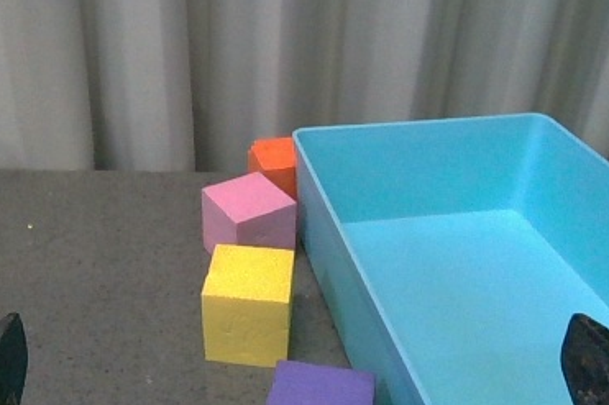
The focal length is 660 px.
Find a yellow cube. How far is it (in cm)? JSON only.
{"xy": [247, 295], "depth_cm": 42.9}
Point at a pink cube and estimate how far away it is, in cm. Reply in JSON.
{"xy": [247, 210], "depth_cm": 52.7}
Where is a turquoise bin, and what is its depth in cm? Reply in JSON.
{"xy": [462, 235], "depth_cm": 60.3}
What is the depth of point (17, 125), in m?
0.703
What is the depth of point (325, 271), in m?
0.503
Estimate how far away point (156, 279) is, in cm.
55.3
